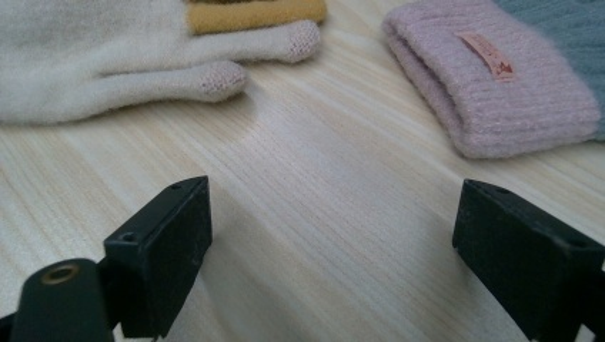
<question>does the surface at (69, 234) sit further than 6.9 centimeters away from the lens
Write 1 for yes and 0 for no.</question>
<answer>1</answer>
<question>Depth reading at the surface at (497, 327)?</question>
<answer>9.1 centimeters</answer>
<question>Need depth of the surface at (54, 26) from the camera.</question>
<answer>13.2 centimeters</answer>
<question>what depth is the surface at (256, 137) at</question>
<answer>12.3 centimeters</answer>
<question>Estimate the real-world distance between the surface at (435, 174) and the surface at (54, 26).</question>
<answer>16.9 centimeters</answer>
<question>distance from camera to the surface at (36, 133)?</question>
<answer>12.4 centimeters</answer>
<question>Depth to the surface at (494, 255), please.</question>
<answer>7.3 centimeters</answer>
